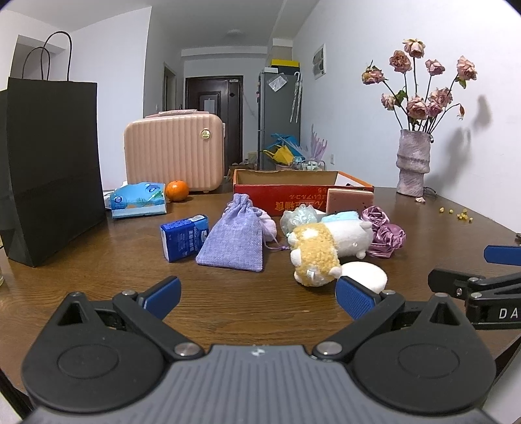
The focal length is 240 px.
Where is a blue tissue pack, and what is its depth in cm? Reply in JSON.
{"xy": [183, 237], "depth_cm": 34.1}
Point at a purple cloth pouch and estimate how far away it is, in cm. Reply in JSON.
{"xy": [234, 242], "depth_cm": 33.5}
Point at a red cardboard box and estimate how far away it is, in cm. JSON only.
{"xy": [275, 192], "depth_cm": 51.2}
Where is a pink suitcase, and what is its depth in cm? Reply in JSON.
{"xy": [176, 144], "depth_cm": 65.1}
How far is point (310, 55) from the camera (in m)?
2.426
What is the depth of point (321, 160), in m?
2.301
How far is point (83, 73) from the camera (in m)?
2.117
